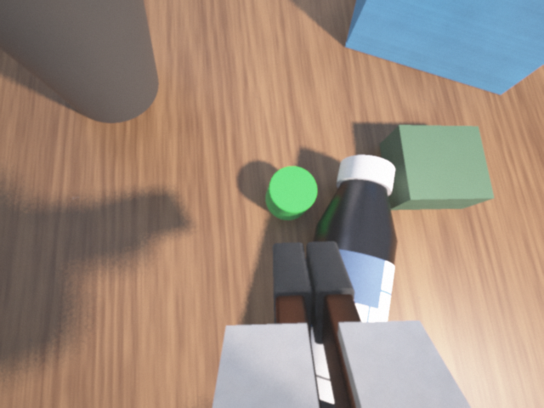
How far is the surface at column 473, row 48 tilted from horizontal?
90°.

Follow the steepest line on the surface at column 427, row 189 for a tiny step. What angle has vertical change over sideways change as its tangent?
0°.

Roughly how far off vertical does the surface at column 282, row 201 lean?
89°.

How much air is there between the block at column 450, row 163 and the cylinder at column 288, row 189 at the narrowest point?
5.1 centimeters.

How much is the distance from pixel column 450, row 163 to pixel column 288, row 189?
9.5 centimeters.

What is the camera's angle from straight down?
16°.

